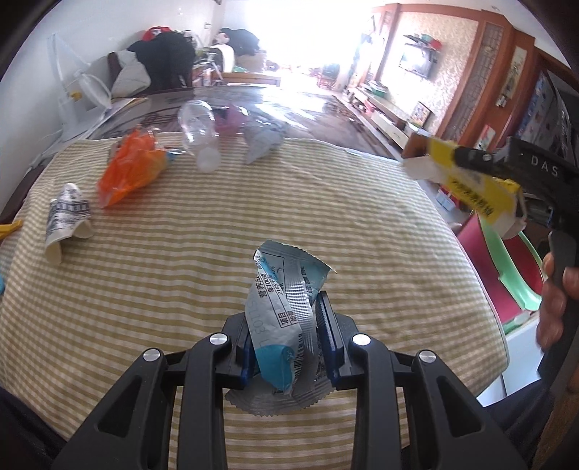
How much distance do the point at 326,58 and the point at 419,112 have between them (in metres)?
2.792

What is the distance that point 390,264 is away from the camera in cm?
22.1

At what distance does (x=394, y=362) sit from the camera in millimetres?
68

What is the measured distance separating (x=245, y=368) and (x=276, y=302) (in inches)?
1.20

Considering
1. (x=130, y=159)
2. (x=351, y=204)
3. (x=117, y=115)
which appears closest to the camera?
(x=130, y=159)

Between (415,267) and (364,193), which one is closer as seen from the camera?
(415,267)

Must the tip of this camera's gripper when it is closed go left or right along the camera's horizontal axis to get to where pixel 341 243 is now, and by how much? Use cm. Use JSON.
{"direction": "right", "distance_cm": 5.3}

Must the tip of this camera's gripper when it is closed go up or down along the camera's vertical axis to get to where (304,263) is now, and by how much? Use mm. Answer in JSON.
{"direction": "up", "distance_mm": 25}

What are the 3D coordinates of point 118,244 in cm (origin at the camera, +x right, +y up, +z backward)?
(-17.2, -0.1, -17.6)

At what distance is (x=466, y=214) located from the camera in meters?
1.767

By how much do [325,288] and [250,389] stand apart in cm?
12.3

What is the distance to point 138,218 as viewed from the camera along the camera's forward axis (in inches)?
7.87

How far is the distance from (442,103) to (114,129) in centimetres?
301.5

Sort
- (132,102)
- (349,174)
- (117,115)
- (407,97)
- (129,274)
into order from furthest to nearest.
(407,97)
(132,102)
(117,115)
(349,174)
(129,274)

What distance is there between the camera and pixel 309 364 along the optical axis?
84 millimetres

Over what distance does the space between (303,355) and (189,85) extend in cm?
110.6

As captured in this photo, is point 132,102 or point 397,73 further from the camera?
point 397,73

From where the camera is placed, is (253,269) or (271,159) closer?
(253,269)

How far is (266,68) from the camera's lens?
2671 mm

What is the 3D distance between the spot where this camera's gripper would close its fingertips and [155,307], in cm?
11.1

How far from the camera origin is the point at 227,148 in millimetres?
311

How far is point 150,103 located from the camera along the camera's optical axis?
447mm

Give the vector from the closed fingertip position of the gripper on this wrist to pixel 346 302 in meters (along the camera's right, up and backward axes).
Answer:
(0.049, -0.016, -0.054)

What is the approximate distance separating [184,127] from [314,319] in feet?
1.033

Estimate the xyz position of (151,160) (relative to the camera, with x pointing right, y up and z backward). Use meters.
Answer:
(-0.157, 0.094, -0.207)

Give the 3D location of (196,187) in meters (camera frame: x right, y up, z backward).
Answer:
(-0.111, 0.066, -0.244)

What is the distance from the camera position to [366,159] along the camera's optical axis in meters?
0.362
